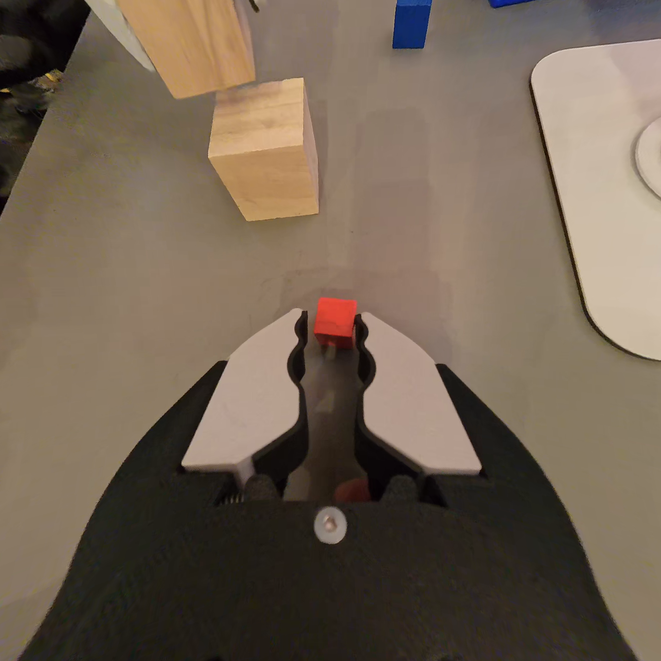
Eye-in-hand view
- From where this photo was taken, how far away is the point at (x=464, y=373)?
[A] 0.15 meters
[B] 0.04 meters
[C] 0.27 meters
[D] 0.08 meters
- [A]
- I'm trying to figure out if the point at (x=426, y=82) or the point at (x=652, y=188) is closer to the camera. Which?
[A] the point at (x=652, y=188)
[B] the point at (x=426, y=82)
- [A]
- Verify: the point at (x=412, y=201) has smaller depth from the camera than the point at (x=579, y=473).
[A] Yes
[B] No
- [B]
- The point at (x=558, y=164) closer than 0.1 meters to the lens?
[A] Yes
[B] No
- [B]
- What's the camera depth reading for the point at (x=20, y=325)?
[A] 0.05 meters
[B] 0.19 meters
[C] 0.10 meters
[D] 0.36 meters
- [B]
